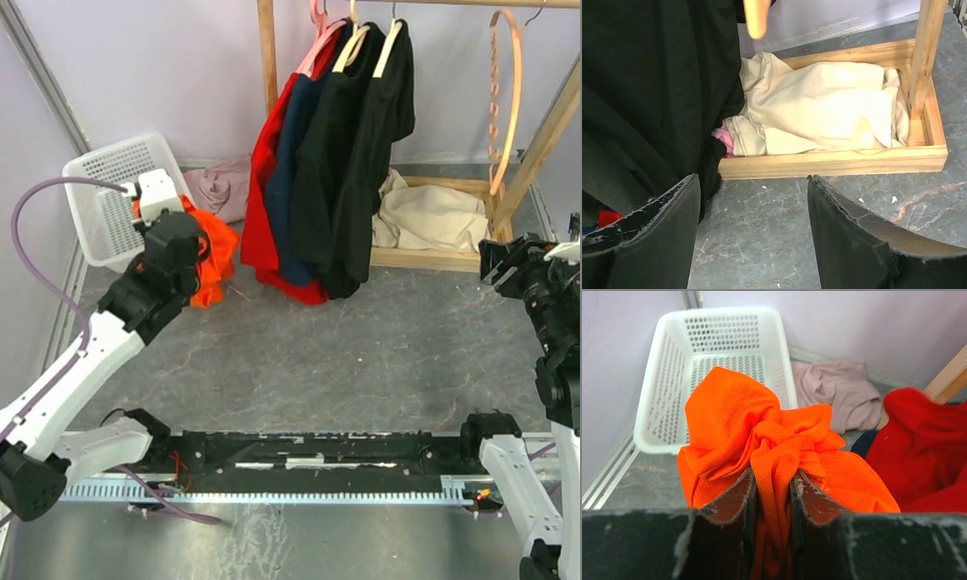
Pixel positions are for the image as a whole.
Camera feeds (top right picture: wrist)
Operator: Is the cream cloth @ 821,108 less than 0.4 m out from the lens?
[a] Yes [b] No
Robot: b
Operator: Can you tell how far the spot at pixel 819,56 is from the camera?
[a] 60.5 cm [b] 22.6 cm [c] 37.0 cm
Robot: a
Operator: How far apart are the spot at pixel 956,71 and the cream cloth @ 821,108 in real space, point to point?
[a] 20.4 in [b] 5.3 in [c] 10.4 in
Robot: c
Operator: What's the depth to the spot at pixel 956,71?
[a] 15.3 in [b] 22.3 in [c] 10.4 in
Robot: b
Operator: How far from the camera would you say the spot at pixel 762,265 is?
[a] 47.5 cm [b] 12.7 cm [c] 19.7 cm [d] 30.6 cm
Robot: a
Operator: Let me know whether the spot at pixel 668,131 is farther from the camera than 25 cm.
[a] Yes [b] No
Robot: a
